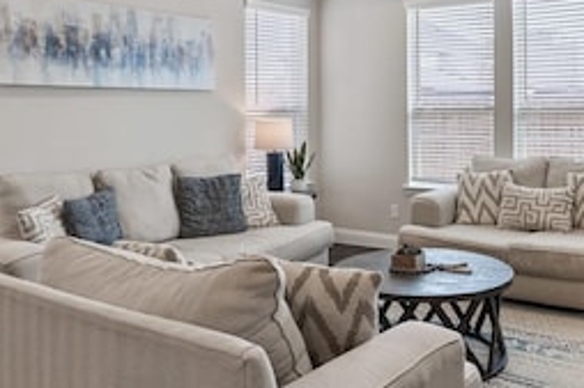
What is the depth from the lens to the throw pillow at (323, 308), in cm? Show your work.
Opposite edges: (314, 263), (315, 368)
Real span across the line of sight ≈ 29.8 cm
Span in the image = √((315 - 314)² + (368 - 263)²) = 105 px
Focal length ≈ 650 px
Depth = focal length × real span / span in the image = 650 × 29.8 / 105 = 184.5 cm
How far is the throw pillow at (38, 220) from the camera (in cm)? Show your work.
Opposite edges: (17, 220), (62, 220)
Real span across the line of sight ≈ 24.7 cm
Span in the image = 62 - 17 = 45 px
Depth = focal length × real span / span in the image = 650 × 24.7 / 45 = 356.8 cm
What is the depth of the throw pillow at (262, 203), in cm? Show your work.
Opposite edges: (251, 172), (263, 227)
Real span across the line of sight ≈ 40.6 cm
Span in the image = √((263 - 251)² + (227 - 172)²) = 56 px
Depth = focal length × real span / span in the image = 650 × 40.6 / 56 = 471.2 cm
